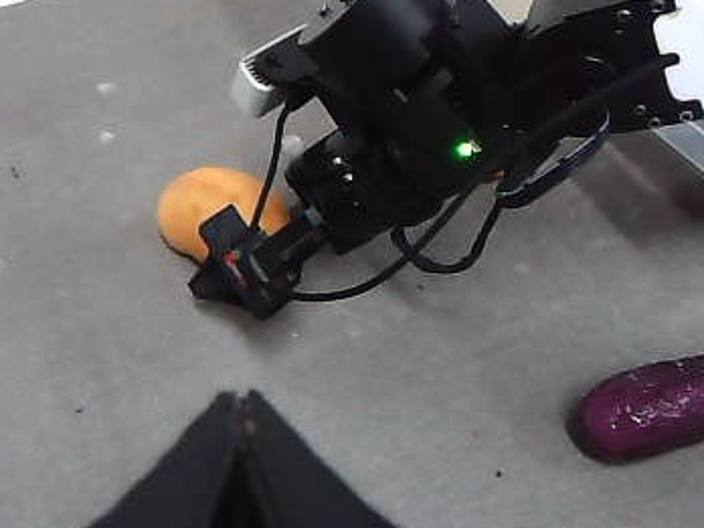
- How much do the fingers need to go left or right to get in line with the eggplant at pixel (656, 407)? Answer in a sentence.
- The TCP must translate sideways to align with the eggplant at pixel (656, 407), by 19.6cm to the right.
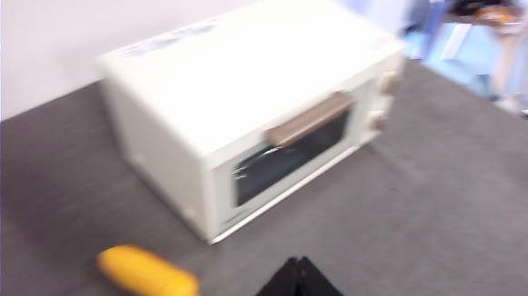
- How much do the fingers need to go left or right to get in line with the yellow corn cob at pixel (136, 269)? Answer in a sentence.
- The TCP must translate sideways to align with the yellow corn cob at pixel (136, 269), by 19.6cm to the left.
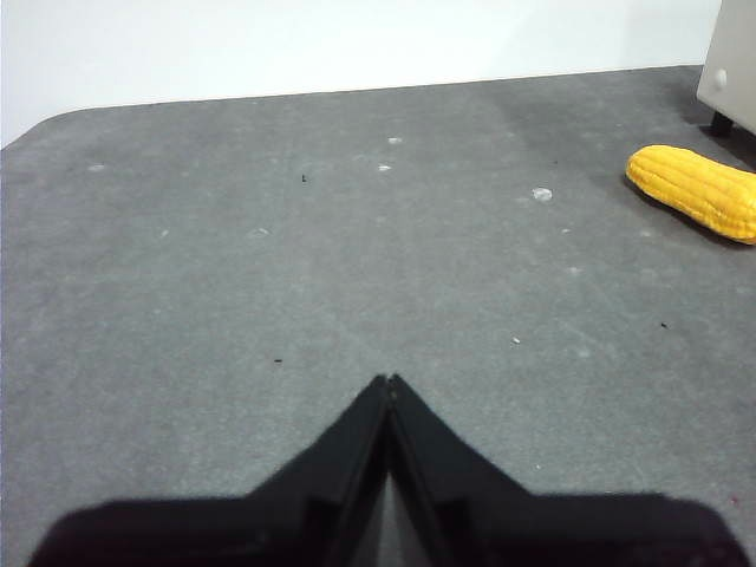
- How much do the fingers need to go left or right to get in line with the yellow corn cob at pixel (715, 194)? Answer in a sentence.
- The TCP must translate sideways to align with the yellow corn cob at pixel (715, 194), by 21.9cm to the right.
